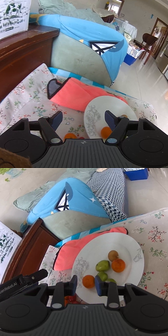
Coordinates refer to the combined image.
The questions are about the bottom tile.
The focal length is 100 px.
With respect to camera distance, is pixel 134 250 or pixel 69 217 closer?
pixel 134 250

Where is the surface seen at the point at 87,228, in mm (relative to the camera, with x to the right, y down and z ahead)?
(14, -107, 428)

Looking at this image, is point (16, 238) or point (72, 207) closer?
point (72, 207)

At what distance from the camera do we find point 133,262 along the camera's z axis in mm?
197

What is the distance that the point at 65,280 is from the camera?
32.0 cm

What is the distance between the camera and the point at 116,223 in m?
0.326

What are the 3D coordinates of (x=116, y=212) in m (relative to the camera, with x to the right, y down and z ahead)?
(0.161, -0.197, 0.432)

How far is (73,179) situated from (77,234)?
10.33 inches

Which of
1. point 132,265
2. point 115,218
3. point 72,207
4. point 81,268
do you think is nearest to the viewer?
point 132,265

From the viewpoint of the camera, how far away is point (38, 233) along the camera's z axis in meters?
0.458

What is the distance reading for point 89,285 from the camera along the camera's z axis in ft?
0.716

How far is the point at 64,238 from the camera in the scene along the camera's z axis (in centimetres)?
55.1

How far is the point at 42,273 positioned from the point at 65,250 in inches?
8.17

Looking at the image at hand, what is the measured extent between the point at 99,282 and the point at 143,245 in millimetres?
183

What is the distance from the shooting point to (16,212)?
2.159 feet

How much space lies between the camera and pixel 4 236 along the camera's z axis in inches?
13.93

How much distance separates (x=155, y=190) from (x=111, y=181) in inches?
24.69
